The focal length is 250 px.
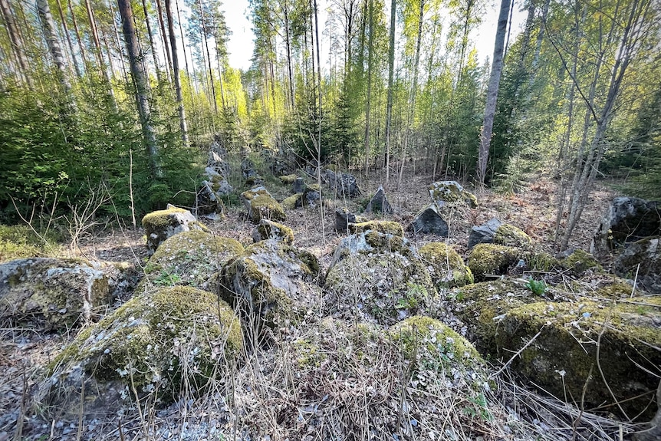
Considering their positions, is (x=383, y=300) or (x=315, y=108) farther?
(x=315, y=108)

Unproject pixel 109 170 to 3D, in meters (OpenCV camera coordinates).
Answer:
(-5.05, -1.14, 5.73)

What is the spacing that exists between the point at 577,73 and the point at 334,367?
21.3 ft

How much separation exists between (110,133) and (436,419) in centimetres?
799

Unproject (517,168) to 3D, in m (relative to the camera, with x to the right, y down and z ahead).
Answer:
(5.61, -1.57, 7.53)

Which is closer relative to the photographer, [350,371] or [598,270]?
[350,371]

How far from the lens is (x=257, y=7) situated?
595 inches

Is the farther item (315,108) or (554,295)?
(315,108)

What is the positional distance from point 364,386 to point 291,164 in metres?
11.8

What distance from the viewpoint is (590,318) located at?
188 cm

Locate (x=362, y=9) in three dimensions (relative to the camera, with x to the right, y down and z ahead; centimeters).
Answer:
(149, -987, 1173)

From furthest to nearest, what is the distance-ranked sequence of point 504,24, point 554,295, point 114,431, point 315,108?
point 315,108
point 504,24
point 554,295
point 114,431

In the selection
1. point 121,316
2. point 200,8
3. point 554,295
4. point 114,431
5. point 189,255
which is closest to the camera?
point 114,431

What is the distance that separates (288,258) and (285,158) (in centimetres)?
1052

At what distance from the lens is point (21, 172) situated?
4730 mm

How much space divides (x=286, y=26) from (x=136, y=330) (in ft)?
63.5

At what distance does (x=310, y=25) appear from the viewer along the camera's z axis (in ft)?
44.3

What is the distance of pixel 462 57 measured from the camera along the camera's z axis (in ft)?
46.5

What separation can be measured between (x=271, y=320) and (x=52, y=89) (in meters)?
7.19

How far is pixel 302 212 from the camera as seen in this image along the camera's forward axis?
7.21m

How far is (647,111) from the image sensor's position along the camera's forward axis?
12.8 ft

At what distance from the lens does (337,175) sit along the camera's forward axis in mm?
8867

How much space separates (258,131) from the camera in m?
14.4
